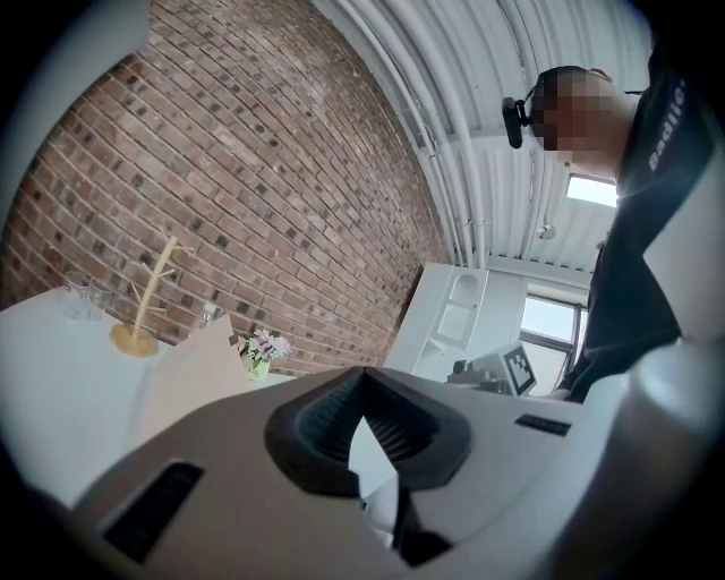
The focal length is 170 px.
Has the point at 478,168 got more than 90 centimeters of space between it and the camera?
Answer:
yes
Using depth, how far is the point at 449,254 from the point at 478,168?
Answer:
About 119 centimeters.
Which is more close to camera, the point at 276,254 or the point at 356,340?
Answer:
Going with the point at 276,254.
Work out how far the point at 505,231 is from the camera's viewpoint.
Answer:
178 centimeters, roughly.
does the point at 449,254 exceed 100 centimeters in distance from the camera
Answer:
yes
